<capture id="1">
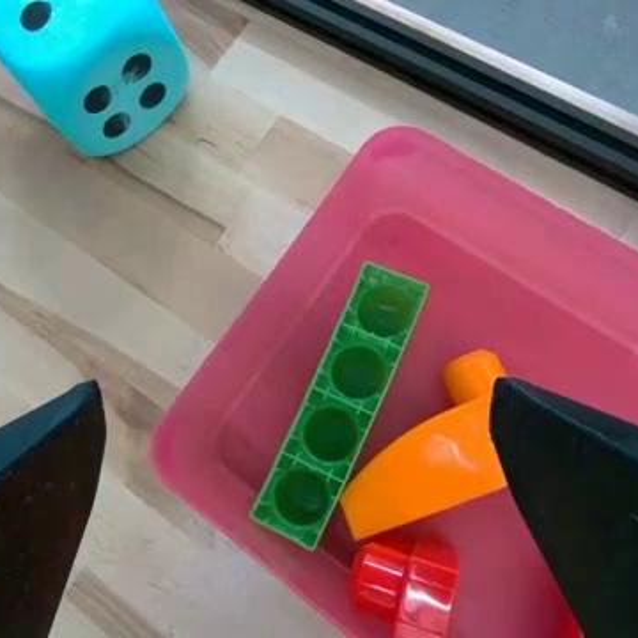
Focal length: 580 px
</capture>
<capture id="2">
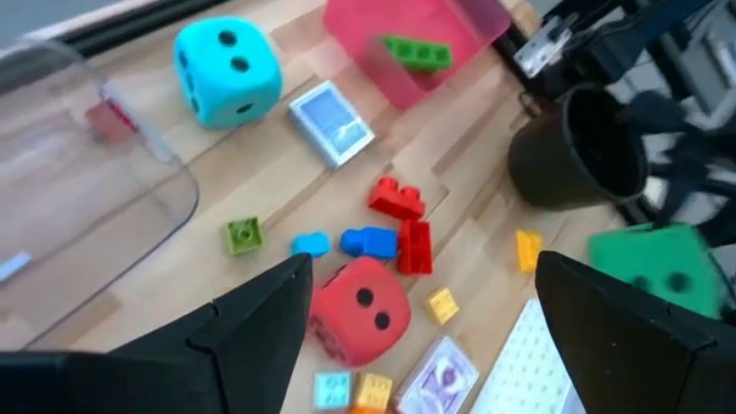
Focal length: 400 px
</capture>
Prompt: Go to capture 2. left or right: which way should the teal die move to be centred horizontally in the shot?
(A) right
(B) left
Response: A

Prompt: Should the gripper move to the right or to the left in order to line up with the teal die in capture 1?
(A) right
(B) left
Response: B

